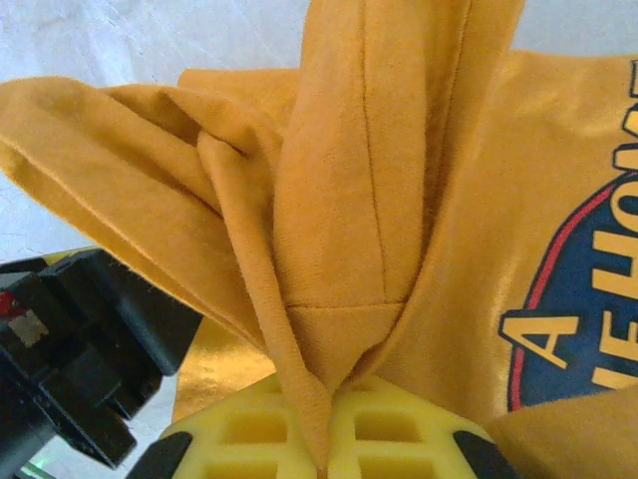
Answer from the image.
Determine whether the spot at (593, 255) or the spot at (74, 364) is closer to the camera.
Answer: spot at (74, 364)
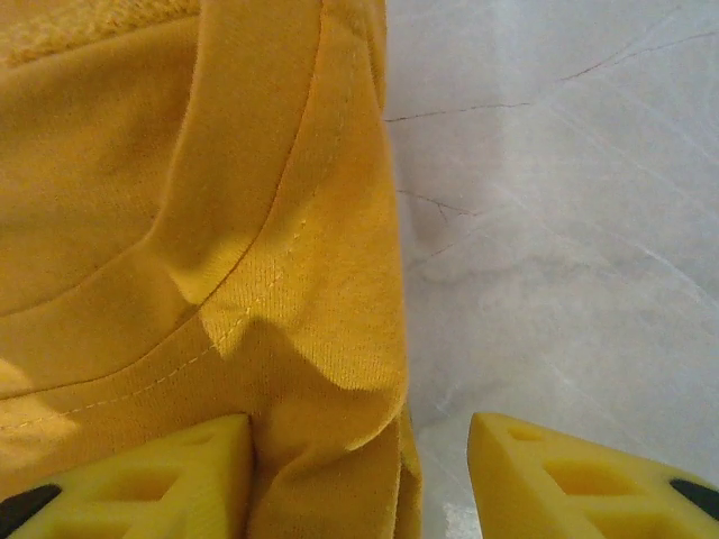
Determine whether the spot at (419, 120) or the spot at (270, 49) is closer to the camera.
Answer: spot at (270, 49)
